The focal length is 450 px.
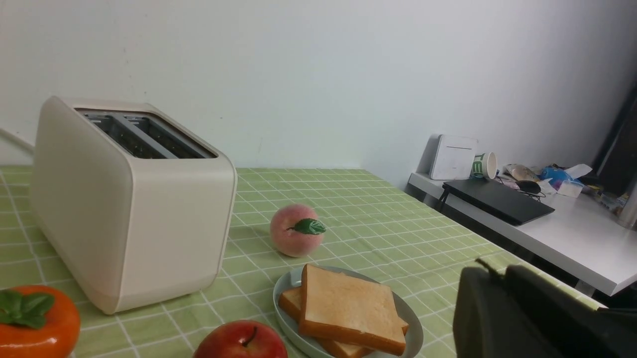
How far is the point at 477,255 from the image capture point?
0.879m

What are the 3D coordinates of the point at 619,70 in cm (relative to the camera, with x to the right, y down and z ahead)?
(131.2, -50.2, 198.6)

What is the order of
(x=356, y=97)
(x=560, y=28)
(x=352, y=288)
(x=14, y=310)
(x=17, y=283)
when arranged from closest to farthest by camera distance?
1. (x=14, y=310)
2. (x=17, y=283)
3. (x=352, y=288)
4. (x=356, y=97)
5. (x=560, y=28)

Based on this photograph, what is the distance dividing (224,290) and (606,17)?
181.1cm

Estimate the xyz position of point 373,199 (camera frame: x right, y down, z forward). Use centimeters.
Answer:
(11.6, 3.4, 100.4)

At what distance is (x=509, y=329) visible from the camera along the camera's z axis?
8.7 centimetres

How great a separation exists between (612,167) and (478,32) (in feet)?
4.419

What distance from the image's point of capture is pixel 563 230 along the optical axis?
1.261m

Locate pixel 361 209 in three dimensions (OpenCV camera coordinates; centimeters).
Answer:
(8.1, 5.1, 91.9)

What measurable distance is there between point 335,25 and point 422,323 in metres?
0.624

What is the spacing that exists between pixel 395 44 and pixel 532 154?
1043mm

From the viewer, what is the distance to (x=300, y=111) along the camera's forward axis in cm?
98.3

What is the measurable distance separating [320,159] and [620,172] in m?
1.731

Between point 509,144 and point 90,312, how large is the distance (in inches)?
61.57

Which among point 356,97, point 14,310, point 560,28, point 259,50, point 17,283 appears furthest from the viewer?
point 560,28

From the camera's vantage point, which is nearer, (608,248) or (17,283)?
(17,283)

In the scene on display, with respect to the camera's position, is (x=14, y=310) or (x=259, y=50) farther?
(x=259, y=50)

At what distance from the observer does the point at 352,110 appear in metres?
1.084

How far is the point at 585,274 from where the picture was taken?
103.3 centimetres

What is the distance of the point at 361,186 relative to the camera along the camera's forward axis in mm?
1070

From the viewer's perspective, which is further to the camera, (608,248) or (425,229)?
(608,248)

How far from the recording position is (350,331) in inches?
18.57

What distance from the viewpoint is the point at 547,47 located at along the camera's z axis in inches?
59.39
